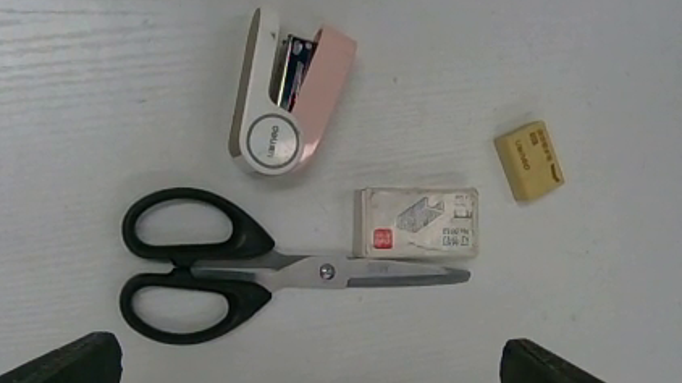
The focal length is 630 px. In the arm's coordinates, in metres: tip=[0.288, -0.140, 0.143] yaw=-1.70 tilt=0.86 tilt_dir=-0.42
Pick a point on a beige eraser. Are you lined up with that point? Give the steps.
Beige eraser: at (527, 157)
Going straight down, the gripper lands at: (226, 297)
Gap right in the picture ≈ 0.136 m
Gap up in the picture ≈ 0.062 m
Picture right, in the arm's axes = (cos(yaw), sin(yaw)) = (cos(-1.70), sin(-1.70)) = (-0.129, -0.992)
Picture up, in the arm's axes = (-sin(yaw), cos(yaw)) = (0.992, -0.129)
Move = gap right * picture right + gap up * picture up = 0.136 * (-0.129, -0.992) + 0.062 * (0.992, -0.129) = (0.044, -0.143) m
Goal = tip + move = (0.288, -0.140) + (0.044, -0.143) = (0.332, -0.283) m
Length of the move = sqrt(0.044^2 + (-0.143)^2) = 0.150 m
Lined up (within 0.02 m)? 0.150 >= 0.02, so no
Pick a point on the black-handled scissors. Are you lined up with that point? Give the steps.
Black-handled scissors: at (241, 267)
Going straight down, the gripper lands at: (226, 297)
Gap right in the picture ≈ 0.006 m
Gap up in the picture ≈ 0.013 m
Picture right, in the arm's axes = (cos(yaw), sin(yaw)) = (cos(-1.70), sin(-1.70)) = (-0.129, -0.992)
Picture up, in the arm's axes = (-sin(yaw), cos(yaw)) = (0.992, -0.129)
Move = gap right * picture right + gap up * picture up = 0.006 * (-0.129, -0.992) + 0.013 * (0.992, -0.129) = (0.012, -0.008) m
Goal = tip + move = (0.288, -0.140) + (0.012, -0.008) = (0.300, -0.148) m
Length of the move = sqrt(0.012^2 + (-0.008)^2) = 0.014 m
Lined up (within 0.02 m)? 0.014 < 0.02, so yes
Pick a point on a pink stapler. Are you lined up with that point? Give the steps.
Pink stapler: at (291, 81)
Going straight down, the gripper lands at: (226, 297)
Gap right in the picture ≈ 0.023 m
Gap up in the picture ≈ 0.087 m
Picture right, in the arm's axes = (cos(yaw), sin(yaw)) = (cos(-1.70), sin(-1.70)) = (-0.129, -0.992)
Picture up, in the arm's axes = (-sin(yaw), cos(yaw)) = (0.992, -0.129)
Move = gap right * picture right + gap up * picture up = 0.023 * (-0.129, -0.992) + 0.087 * (0.992, -0.129) = (0.083, -0.034) m
Goal = tip + move = (0.288, -0.140) + (0.083, -0.034) = (0.371, -0.174) m
Length of the move = sqrt(0.083^2 + (-0.034)^2) = 0.090 m
Lined up (within 0.02 m)? 0.090 >= 0.02, so no
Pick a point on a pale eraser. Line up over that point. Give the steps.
Pale eraser: at (398, 222)
Going straight down, the gripper lands at: (226, 297)
Gap right in the picture ≈ 0.072 m
Gap up in the picture ≈ 0.031 m
Picture right, in the arm's axes = (cos(yaw), sin(yaw)) = (cos(-1.70), sin(-1.70)) = (-0.129, -0.992)
Picture up, in the arm's axes = (-sin(yaw), cos(yaw)) = (0.992, -0.129)
Move = gap right * picture right + gap up * picture up = 0.072 * (-0.129, -0.992) + 0.031 * (0.992, -0.129) = (0.021, -0.075) m
Goal = tip + move = (0.288, -0.140) + (0.021, -0.075) = (0.309, -0.215) m
Length of the move = sqrt(0.021^2 + (-0.075)^2) = 0.078 m
Already lined up (within 0.02 m)? 0.078 >= 0.02, so no
